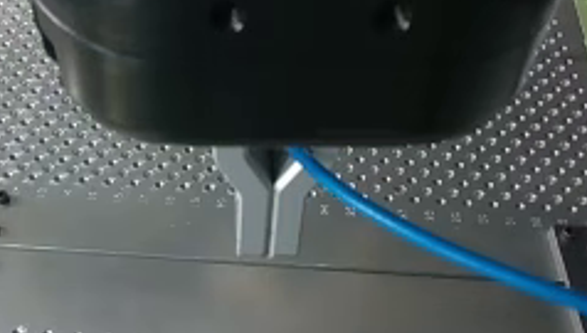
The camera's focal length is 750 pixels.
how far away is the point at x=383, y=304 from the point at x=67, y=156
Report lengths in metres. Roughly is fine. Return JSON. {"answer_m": 0.27}
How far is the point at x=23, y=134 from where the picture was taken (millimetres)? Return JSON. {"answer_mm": 603}
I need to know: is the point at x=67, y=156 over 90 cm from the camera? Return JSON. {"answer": false}
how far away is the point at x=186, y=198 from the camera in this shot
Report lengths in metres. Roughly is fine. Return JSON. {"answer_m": 0.57}
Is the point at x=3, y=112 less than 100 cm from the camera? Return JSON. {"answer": true}
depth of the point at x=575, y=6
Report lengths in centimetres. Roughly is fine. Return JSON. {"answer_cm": 80}
